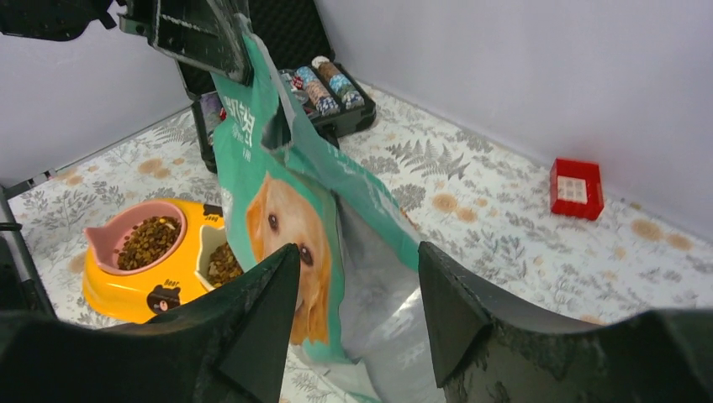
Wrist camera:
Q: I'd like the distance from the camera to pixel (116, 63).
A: Pixel (116, 63) sits about 76.7 centimeters away.
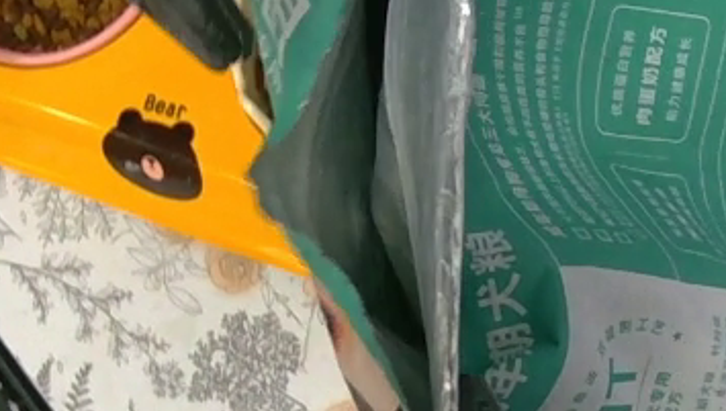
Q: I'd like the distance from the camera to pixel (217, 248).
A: Pixel (217, 248) sits about 45.4 centimeters away.
